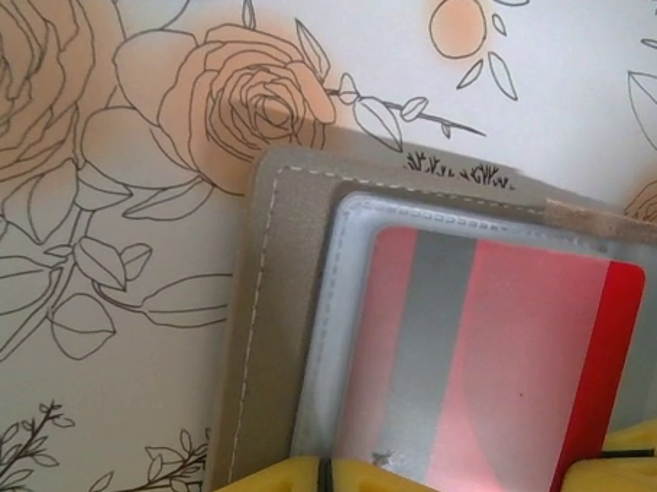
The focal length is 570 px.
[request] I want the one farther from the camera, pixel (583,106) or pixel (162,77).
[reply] Pixel (583,106) is the farther one.
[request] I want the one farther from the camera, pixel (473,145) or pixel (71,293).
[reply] Pixel (473,145) is the farther one.
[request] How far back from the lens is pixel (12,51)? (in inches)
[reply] Depth: 3.0 inches.
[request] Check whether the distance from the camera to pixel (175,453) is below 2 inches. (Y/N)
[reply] N
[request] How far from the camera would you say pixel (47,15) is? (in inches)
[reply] Estimated at 3.0 inches.
